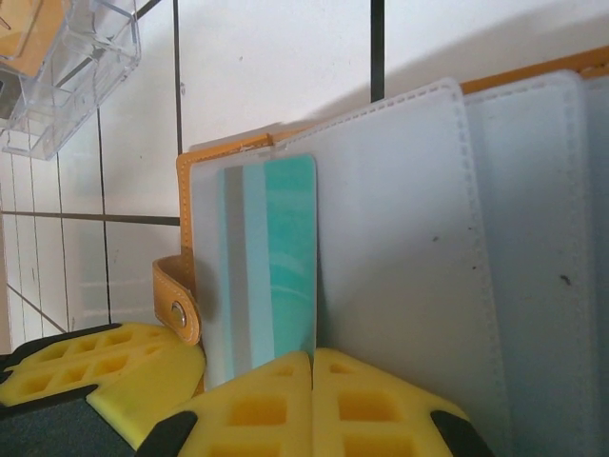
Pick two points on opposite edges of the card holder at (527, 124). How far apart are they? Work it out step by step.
Actual span ≈ 1.6 cm
Edges: (491, 275), (591, 261)
Apparent span = √((591 − 491)² + (275 − 261)²) = 101 px
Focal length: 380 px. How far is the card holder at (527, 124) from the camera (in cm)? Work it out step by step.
Depth = focal length × actual span / apparent span = 380 × 1.6 / 101 = 6.0 cm
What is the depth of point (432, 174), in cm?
6.7
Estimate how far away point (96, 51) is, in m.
0.219
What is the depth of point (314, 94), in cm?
10.7
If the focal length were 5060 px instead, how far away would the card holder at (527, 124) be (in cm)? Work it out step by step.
Depth = focal length × actual span / apparent span = 5060 × 1.6 / 101 = 80.2 cm
